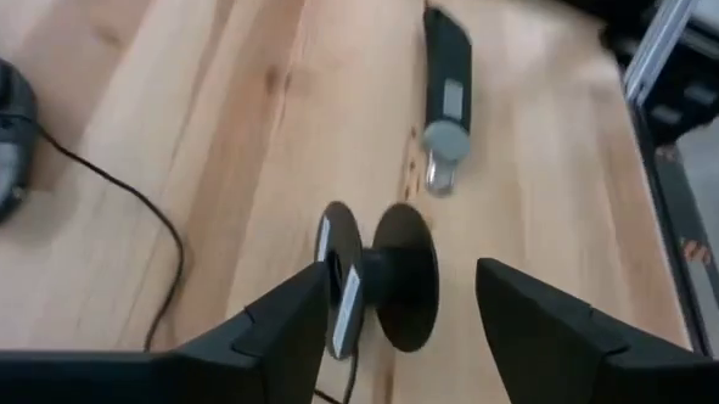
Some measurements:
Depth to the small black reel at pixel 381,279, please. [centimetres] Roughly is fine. It's 17cm away.
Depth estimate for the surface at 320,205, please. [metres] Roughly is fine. Approximately 0.22m.
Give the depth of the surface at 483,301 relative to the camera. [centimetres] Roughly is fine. Somewhere near 10cm.
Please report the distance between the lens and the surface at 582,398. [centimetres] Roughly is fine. Close to 6cm.
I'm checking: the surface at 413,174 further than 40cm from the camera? no
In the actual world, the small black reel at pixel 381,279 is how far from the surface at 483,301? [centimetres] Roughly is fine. Around 7cm.
